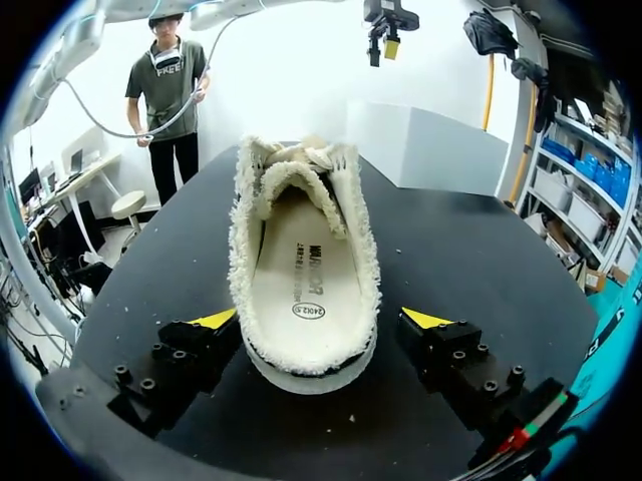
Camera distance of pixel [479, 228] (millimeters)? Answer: The camera is 247 mm from pixel [479, 228].
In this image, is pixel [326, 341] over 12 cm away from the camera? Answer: no
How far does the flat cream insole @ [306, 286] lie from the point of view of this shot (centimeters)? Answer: Estimated at 12.4 cm.
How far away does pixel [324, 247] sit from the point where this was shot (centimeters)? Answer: Estimated at 14.9 cm.
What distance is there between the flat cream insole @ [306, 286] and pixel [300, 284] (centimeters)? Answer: Around 0.4 cm, point to point.
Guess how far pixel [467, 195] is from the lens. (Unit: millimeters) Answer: Estimated at 347 mm.
